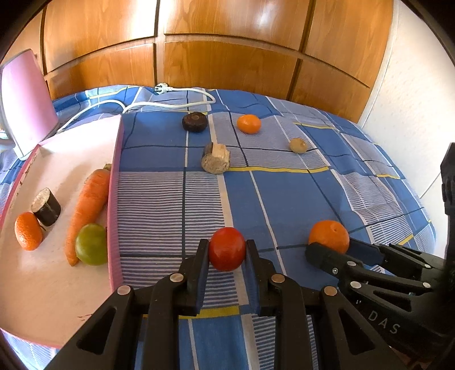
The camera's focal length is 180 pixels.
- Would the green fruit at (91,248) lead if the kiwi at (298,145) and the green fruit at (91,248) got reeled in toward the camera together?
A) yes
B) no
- A
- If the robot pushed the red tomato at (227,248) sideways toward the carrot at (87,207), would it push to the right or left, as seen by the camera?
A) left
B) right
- A
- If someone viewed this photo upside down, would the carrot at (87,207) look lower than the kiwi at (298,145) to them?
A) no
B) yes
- A
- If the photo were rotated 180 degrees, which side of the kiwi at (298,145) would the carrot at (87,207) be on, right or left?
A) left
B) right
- B
